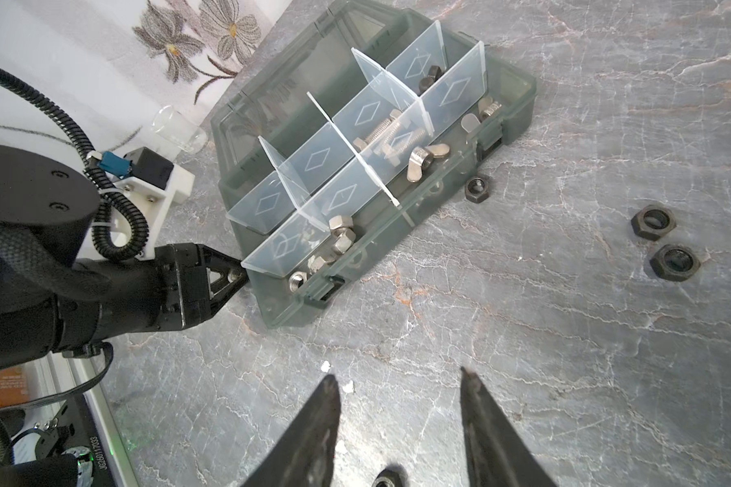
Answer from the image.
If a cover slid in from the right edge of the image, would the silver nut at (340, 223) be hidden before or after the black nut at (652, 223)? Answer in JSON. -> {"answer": "after"}
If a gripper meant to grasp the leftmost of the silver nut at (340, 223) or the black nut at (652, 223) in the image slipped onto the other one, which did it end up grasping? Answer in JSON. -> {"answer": "the black nut"}
